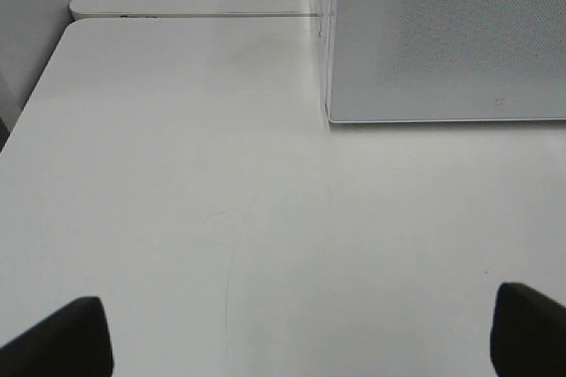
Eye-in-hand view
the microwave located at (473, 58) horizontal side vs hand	right
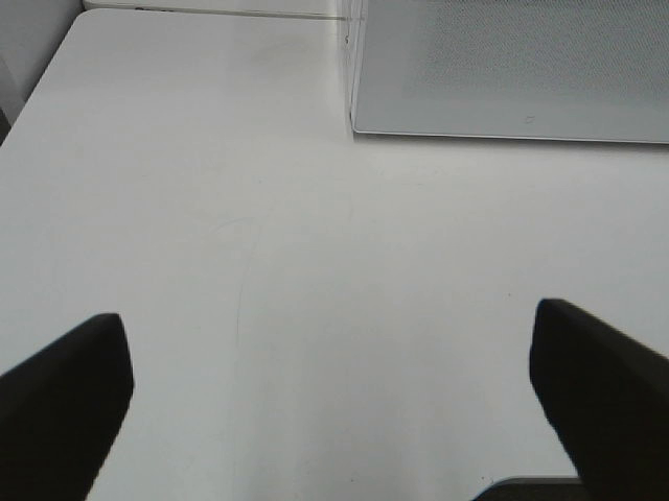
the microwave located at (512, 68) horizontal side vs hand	right
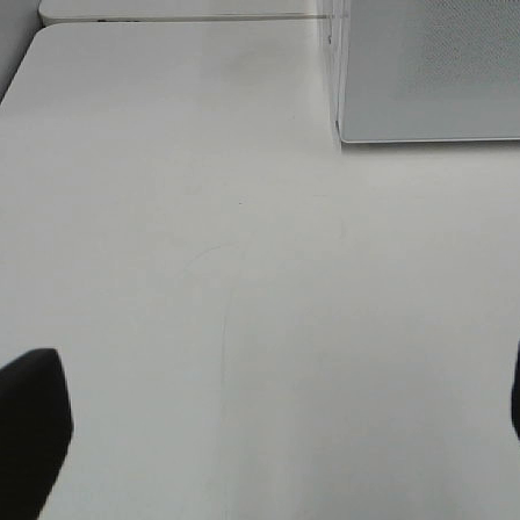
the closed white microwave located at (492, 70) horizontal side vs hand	right
